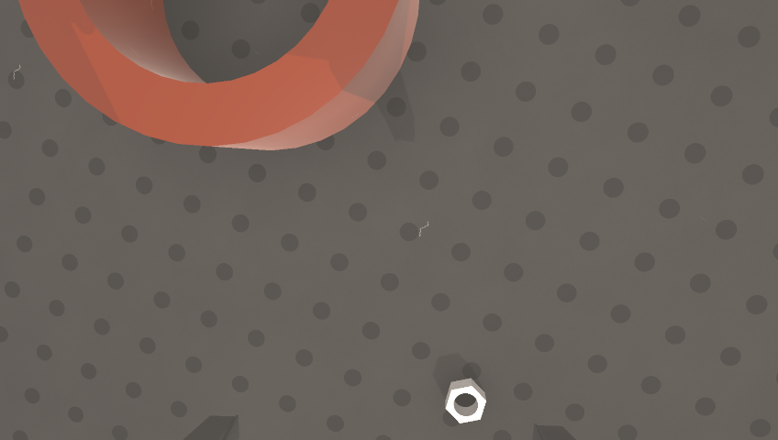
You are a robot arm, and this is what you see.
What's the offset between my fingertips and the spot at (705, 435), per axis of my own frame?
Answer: 113 mm to the right, 35 mm down, 45 mm forward
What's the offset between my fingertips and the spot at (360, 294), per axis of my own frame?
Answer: 11 mm to the left, 11 mm up, 63 mm forward
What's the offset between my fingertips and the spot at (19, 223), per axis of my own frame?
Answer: 145 mm to the left, 33 mm up, 78 mm forward
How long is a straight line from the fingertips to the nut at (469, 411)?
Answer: 65 mm
